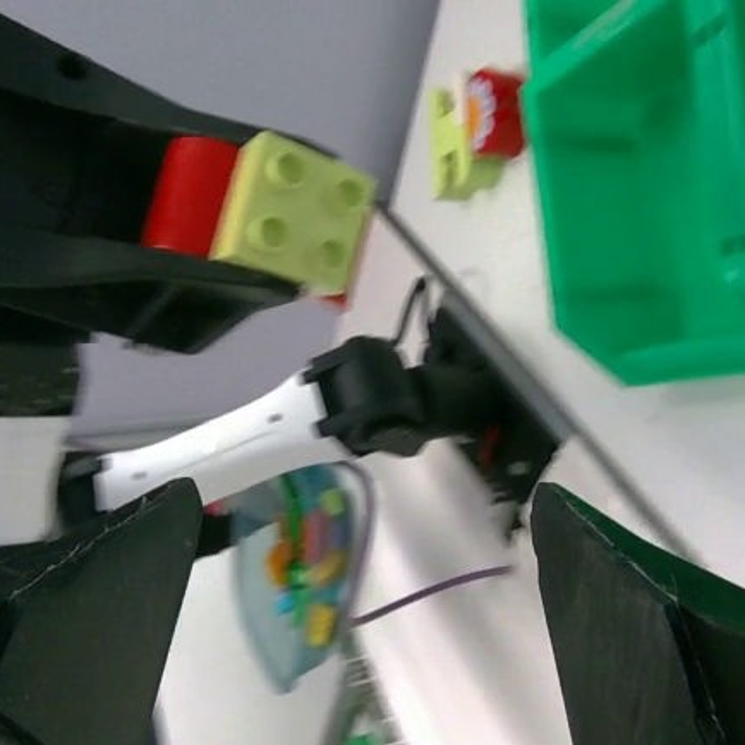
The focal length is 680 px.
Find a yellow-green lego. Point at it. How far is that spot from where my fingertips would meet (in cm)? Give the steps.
Where the fingertips would meet: pixel (363, 492), depth ~ 14.9 cm
Yellow-green lego: pixel (296, 210), depth ~ 16.6 cm
Forward = object depth - fingertip depth = 16.6 - 14.9 = 1.7 cm
Right of the fingertips ~ -1.7 cm
Down from the fingertips ~ -6.7 cm
Distance = sqrt(forward**2 + right**2 + down**2) = sqrt(1.7**2 + (-1.7)**2 + (-6.7)**2) = 7.1 cm
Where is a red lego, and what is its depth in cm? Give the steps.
Position in the image: (196, 167)
Edges: (173, 249), (206, 137)
Apparent size = sqrt((206 - 173)**2 + (249 - 137)**2) = 117 px
Real size ~ 3.1 cm
Depth = focal length * real size / apparent size = 680 * 3.1 / 117 = 18.0 cm
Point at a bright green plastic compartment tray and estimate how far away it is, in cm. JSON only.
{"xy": [726, 146], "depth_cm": 27.4}
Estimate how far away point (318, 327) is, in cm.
85.1
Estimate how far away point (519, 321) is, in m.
0.544
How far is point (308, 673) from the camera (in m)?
1.040
